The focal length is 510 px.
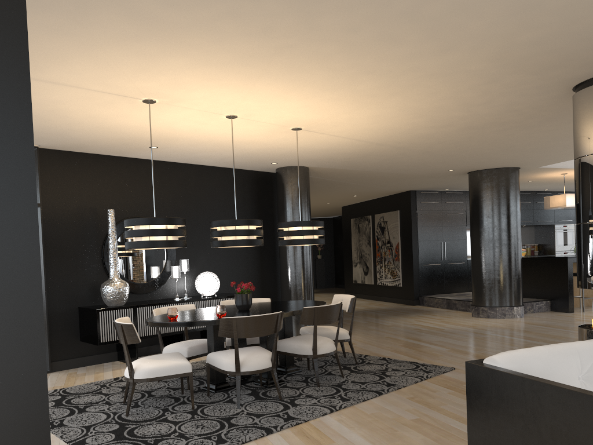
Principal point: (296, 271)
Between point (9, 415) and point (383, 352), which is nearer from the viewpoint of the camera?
point (9, 415)

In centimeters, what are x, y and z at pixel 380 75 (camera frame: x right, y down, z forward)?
(68, -159, 415)

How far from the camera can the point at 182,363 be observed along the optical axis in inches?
172

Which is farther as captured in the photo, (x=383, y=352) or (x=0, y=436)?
(x=383, y=352)

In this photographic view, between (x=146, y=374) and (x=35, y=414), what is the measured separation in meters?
3.03

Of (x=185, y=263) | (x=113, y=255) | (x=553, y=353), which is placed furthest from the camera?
(x=185, y=263)

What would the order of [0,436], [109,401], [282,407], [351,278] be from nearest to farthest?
1. [0,436]
2. [282,407]
3. [109,401]
4. [351,278]

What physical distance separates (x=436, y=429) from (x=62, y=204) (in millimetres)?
5137

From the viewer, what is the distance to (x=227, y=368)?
445 centimetres

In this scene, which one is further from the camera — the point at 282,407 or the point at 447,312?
the point at 447,312

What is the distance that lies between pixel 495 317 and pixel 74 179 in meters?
7.35

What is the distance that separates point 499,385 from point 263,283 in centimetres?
642

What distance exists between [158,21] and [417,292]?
1003 cm

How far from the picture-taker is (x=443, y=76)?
4.25m

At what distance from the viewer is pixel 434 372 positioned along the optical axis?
5.35 m

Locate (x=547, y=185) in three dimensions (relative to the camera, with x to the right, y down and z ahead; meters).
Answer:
(5.99, -2.06, 12.20)

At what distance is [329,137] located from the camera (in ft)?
20.7

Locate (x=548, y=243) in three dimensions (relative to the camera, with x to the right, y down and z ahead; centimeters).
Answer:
(682, -75, 1386)

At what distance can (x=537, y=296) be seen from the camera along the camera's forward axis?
10.4 meters

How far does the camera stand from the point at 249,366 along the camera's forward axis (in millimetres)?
4441

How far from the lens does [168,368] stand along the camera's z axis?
4331 millimetres

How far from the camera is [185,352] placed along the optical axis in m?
5.06

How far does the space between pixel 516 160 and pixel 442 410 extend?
589 cm
